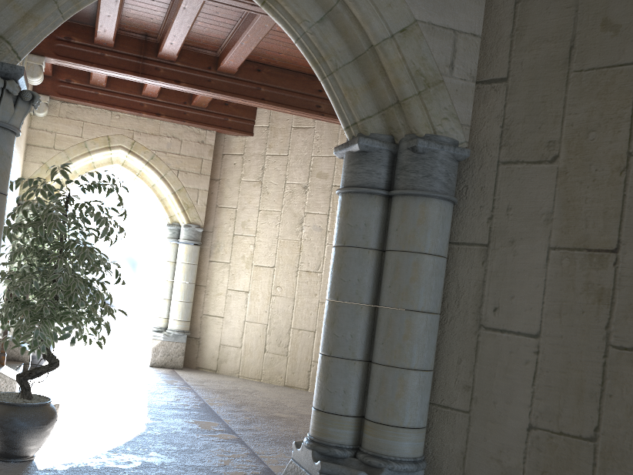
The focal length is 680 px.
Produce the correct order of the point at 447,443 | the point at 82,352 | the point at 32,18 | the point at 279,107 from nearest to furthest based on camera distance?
the point at 32,18, the point at 447,443, the point at 279,107, the point at 82,352

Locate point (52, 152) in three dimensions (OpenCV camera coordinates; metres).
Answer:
(-3.01, -0.97, 7.75)

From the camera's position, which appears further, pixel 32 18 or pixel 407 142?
pixel 407 142

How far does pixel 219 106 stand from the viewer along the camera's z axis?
8.30 m

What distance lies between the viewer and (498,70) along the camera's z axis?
114 inches

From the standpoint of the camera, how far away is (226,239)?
840 cm

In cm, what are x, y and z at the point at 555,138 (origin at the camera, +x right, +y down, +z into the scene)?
(91, -38, 269)

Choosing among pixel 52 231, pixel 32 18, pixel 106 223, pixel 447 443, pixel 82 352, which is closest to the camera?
pixel 32 18

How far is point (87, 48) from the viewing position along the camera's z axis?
637 centimetres

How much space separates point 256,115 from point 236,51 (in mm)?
2278

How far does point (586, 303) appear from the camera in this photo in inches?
98.8

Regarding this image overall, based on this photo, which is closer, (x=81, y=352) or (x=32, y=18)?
(x=32, y=18)

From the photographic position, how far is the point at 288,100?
23.1 ft

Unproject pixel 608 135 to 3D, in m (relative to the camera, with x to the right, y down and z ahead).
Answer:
(1.06, -0.37, 2.56)

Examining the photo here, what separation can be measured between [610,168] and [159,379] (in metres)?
5.59

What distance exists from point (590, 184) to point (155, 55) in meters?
5.00

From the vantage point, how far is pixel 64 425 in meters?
4.44

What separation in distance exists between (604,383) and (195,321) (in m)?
6.54

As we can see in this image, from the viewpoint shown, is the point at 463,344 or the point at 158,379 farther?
the point at 158,379

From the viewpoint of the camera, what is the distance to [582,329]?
250 centimetres

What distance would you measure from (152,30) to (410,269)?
4.60 meters

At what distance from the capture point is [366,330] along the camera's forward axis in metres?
2.81

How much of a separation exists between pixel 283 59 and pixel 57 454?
440 cm
